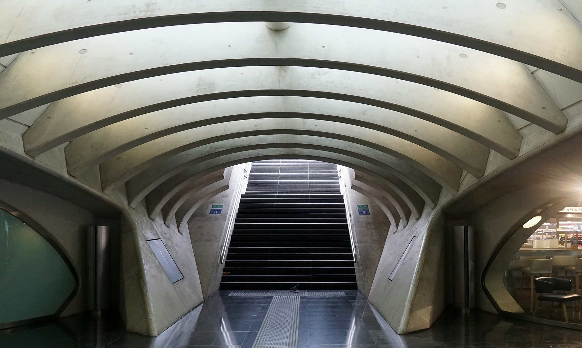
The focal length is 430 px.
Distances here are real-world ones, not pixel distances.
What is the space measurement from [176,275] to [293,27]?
833cm

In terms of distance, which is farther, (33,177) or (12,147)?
(33,177)

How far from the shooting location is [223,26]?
19.8ft

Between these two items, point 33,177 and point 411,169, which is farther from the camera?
point 411,169

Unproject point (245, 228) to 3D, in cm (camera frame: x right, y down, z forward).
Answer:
(-187, 221, 1772)

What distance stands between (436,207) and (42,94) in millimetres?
9187

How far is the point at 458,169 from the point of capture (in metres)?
10.1

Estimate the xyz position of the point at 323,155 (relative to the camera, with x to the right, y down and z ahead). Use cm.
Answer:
(95, -53, 1262)

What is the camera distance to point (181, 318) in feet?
34.1

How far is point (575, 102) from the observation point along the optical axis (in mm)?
5875

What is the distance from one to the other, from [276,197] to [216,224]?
13.6 ft

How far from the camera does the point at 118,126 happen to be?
8656 mm

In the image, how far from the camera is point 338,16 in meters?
4.60

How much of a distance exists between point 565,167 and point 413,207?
5340mm

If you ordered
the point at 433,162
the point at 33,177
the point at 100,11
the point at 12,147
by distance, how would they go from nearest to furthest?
the point at 100,11, the point at 12,147, the point at 33,177, the point at 433,162

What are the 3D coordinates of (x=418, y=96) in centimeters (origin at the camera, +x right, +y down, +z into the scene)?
(218, -132, 744)

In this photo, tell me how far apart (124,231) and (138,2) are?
7595mm

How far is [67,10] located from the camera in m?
4.58

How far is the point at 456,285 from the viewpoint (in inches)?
436

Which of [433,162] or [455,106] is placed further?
[433,162]

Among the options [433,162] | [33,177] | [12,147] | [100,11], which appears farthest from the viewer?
[433,162]

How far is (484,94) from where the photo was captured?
237 inches

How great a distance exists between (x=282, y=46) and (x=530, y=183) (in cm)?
611
